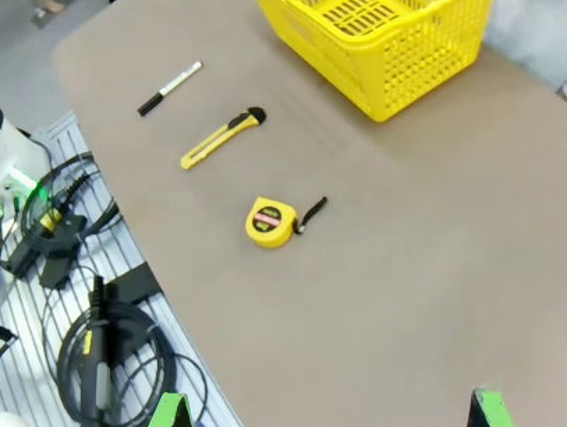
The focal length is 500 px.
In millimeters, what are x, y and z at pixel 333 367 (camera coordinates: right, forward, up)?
(54, 539, -170)

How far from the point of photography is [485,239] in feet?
1.846

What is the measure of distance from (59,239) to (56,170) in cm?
17.3

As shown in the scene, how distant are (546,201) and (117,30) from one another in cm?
88.4

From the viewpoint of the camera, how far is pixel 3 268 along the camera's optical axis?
0.948m

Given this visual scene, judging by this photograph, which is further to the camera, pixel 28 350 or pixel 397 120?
pixel 28 350

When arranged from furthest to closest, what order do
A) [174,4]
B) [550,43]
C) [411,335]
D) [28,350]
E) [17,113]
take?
[17,113], [174,4], [28,350], [550,43], [411,335]

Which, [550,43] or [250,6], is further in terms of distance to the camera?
[250,6]

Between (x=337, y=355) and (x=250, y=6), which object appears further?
(x=250, y=6)

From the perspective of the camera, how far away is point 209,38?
34.82 inches

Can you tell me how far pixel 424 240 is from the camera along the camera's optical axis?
58.3cm

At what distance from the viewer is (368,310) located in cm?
56.1

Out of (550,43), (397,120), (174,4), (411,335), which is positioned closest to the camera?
(411,335)

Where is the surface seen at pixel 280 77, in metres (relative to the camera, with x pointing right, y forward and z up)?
(-0.006, 0.780, 0.214)

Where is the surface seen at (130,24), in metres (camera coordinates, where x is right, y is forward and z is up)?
(-0.327, 0.989, 0.399)

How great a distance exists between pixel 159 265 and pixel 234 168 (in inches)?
6.76

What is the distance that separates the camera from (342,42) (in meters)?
0.525

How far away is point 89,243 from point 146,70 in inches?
13.32

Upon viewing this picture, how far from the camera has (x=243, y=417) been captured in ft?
1.766

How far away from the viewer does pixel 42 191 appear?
984mm

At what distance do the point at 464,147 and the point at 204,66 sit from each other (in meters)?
0.463

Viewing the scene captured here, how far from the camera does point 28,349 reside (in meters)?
0.843

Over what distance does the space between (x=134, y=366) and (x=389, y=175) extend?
1.615 ft
